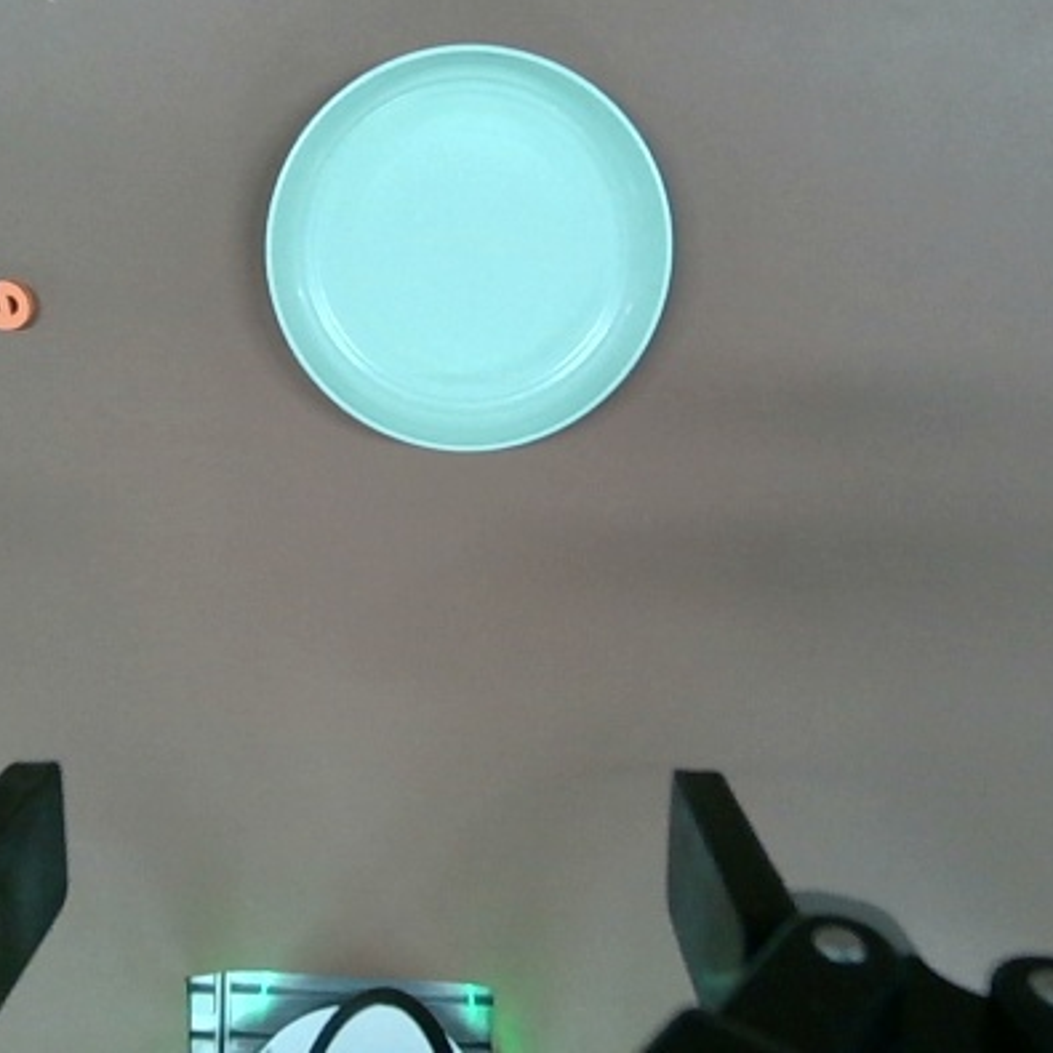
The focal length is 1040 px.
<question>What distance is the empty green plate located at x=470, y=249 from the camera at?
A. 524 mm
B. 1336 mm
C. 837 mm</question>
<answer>A</answer>
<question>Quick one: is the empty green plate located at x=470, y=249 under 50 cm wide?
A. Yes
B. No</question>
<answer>A</answer>
